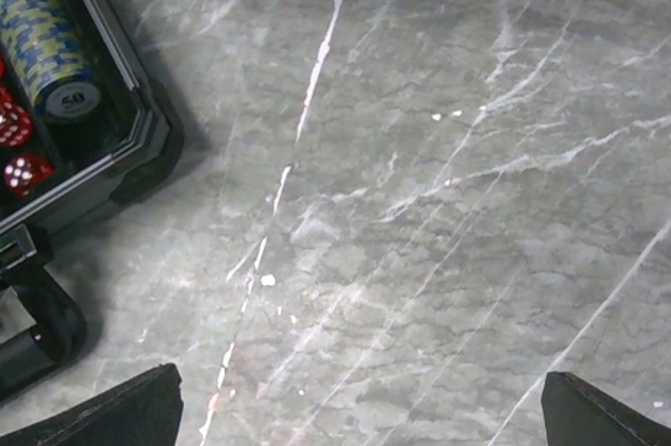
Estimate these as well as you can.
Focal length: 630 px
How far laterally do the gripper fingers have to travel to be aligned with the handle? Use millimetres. left: 171 mm
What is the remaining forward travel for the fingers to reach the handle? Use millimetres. 107 mm
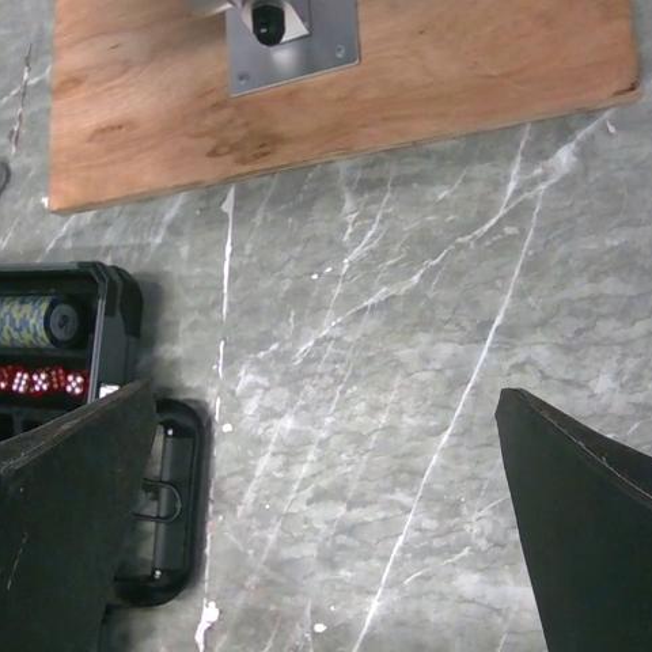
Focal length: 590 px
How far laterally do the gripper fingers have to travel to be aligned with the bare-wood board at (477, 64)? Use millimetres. right: 89 mm
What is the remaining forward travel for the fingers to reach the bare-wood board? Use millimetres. 289 mm
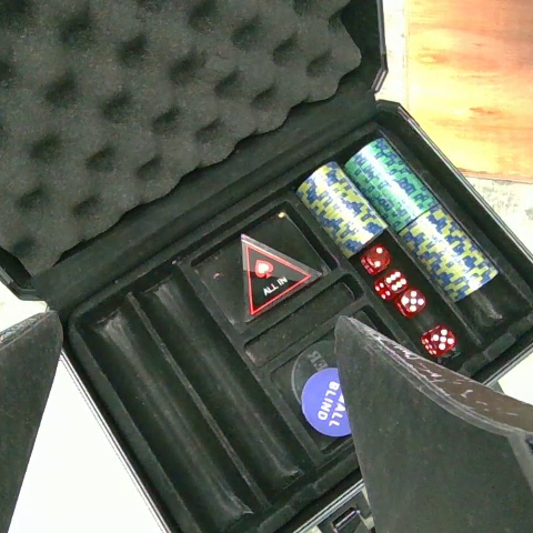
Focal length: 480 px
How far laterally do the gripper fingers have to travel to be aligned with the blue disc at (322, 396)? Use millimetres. right: 82 mm
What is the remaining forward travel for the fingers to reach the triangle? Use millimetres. 151 mm
